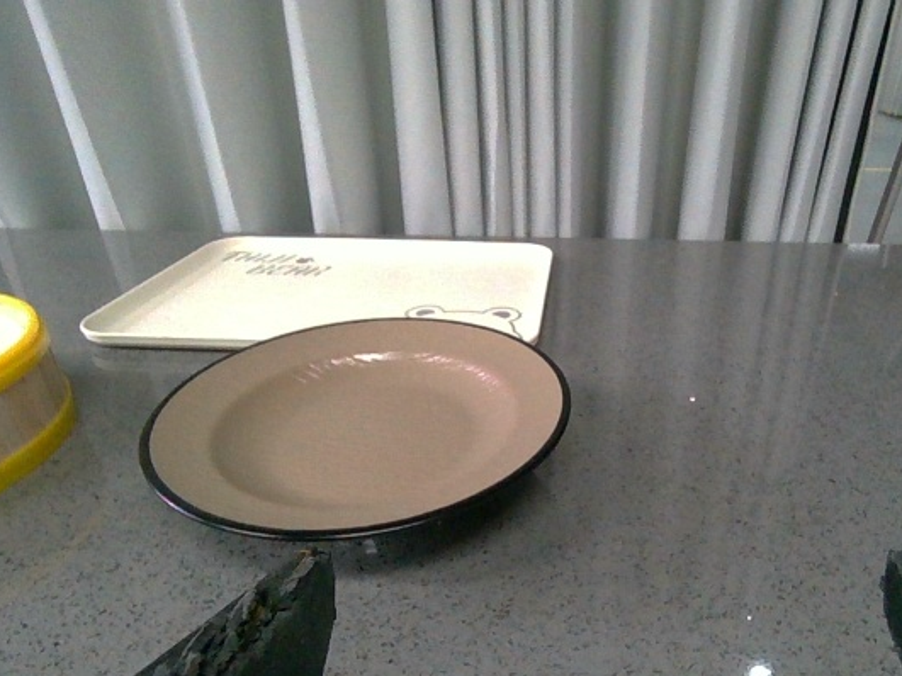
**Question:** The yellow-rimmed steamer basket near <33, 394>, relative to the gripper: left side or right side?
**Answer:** left

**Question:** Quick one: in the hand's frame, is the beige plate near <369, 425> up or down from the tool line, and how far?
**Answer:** down 136 millimetres

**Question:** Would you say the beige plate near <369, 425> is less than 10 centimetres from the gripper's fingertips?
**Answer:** no

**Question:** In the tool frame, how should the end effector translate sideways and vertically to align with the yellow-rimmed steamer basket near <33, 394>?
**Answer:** left 306 millimetres, then down 117 millimetres

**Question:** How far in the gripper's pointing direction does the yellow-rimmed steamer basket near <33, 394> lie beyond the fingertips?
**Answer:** 271 millimetres

